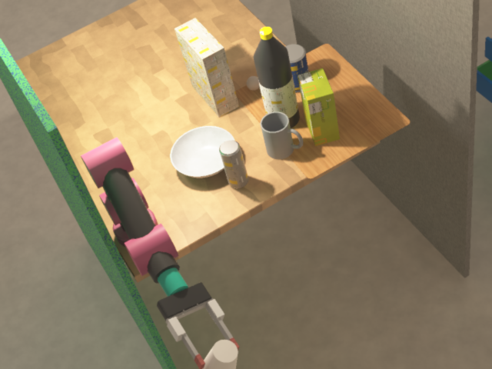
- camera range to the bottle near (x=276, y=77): 2.19 m
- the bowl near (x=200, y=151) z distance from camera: 2.33 m
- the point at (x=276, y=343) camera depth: 2.98 m
